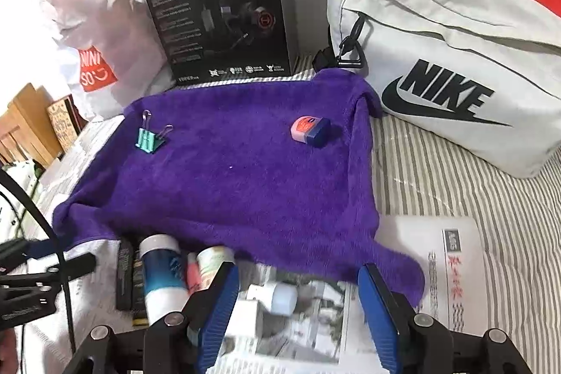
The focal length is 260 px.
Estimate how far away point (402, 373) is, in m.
0.061
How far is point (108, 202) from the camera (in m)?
0.261
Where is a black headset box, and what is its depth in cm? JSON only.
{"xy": [225, 8], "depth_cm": 28.7}
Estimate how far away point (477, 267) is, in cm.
17.1
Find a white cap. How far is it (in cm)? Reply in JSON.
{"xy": [280, 298], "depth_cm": 16.9}
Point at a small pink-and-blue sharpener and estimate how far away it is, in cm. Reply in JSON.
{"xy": [310, 130], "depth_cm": 25.8}
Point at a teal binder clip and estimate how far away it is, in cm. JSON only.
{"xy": [148, 139], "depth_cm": 29.6}
